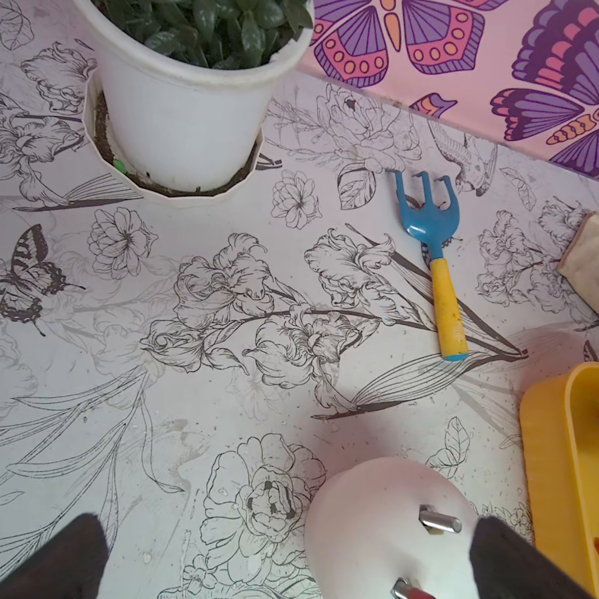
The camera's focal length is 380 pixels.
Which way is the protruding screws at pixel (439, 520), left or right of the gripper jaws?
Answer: right
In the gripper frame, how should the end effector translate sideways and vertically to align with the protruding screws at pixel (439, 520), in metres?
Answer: 0.087 right, 0.107 down
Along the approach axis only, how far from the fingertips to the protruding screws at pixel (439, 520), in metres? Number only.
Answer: 0.085
